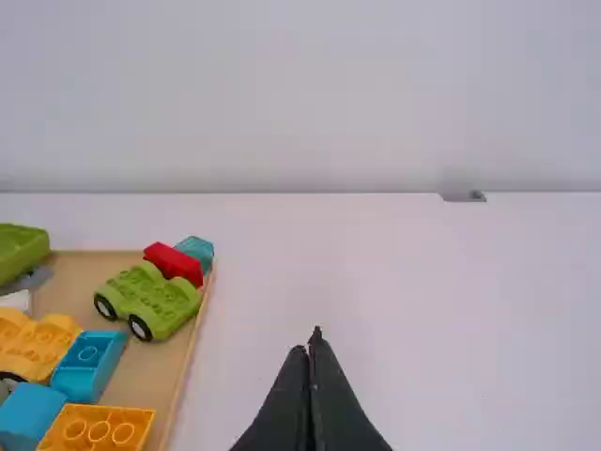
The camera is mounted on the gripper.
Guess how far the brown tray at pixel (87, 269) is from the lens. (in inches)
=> 16.0
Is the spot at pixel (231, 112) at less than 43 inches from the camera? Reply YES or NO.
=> YES
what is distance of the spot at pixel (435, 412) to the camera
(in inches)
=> 10.9
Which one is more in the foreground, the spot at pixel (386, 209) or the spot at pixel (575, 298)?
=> spot at pixel (575, 298)
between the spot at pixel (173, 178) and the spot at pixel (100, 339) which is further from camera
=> spot at pixel (173, 178)
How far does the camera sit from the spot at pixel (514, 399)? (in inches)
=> 11.2
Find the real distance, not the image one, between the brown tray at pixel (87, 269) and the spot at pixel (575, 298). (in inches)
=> 20.8
